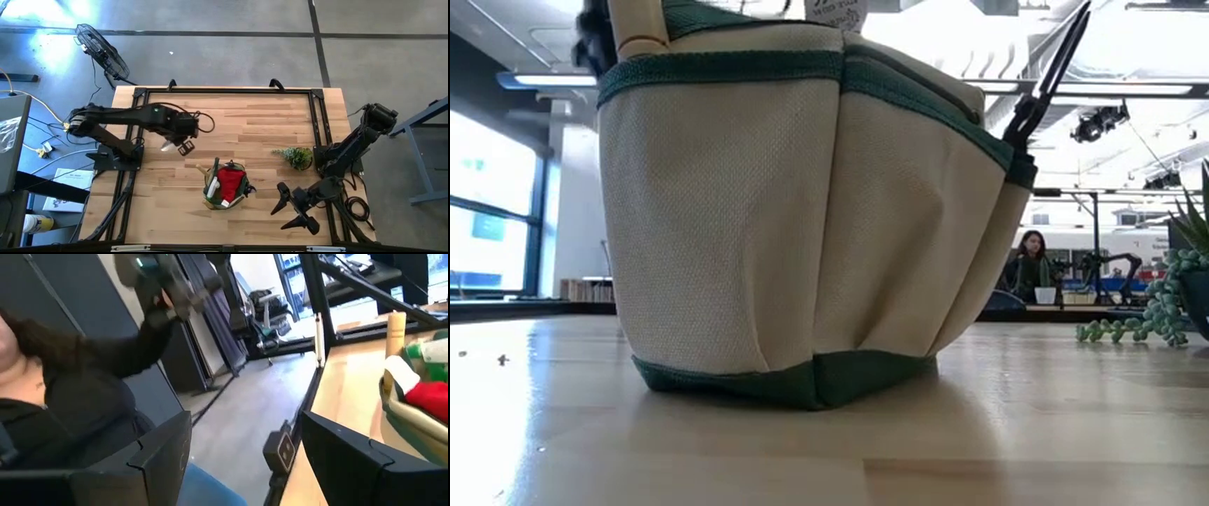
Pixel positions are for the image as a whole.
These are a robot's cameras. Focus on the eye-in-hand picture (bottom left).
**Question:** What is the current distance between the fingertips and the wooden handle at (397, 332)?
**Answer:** 0.245 m.

